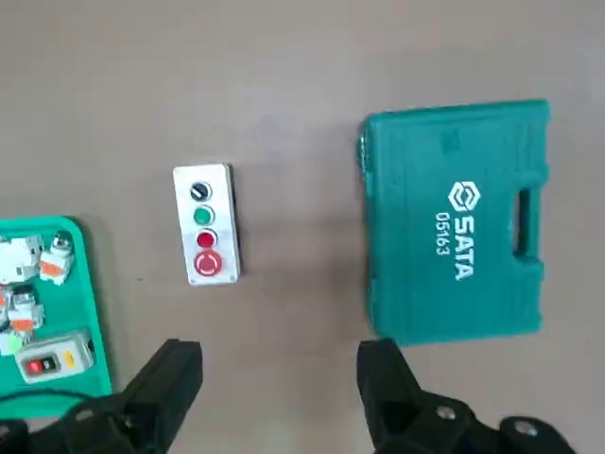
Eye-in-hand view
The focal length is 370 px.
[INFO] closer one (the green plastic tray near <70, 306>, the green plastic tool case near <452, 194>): the green plastic tool case
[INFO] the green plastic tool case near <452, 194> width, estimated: 25.8 centimeters
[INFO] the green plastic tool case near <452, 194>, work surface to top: 7.4 centimeters
